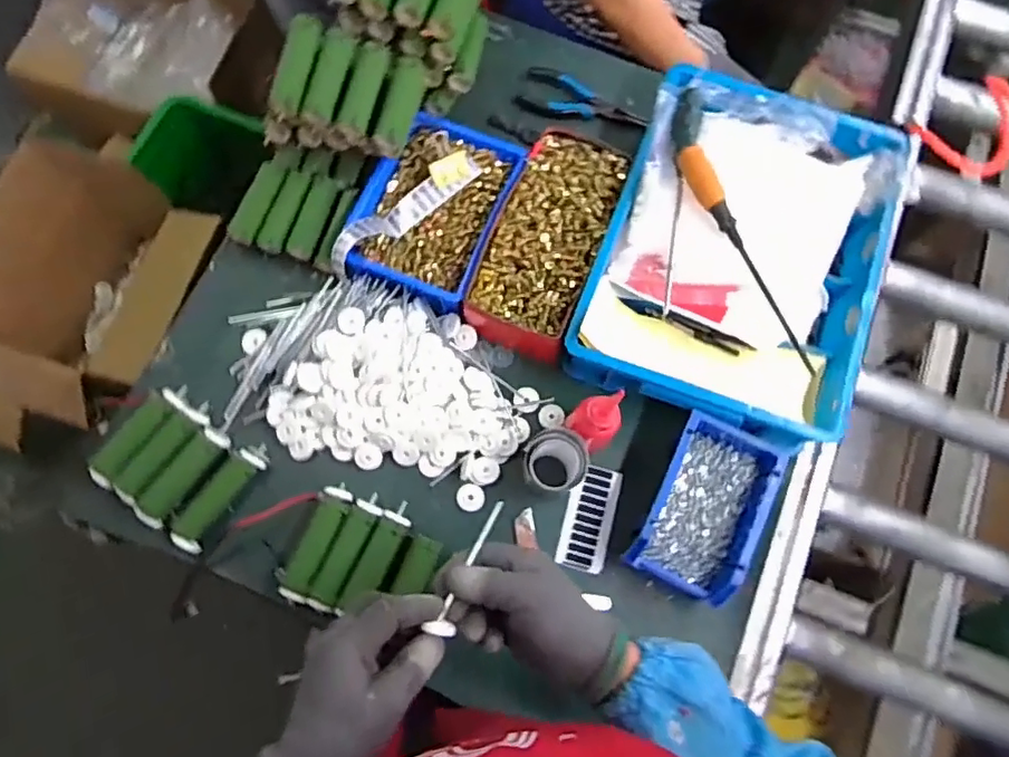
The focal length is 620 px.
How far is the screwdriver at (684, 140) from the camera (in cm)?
63.8
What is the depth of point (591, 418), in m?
0.588
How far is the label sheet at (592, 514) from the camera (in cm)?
63.7
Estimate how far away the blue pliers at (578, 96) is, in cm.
76.1
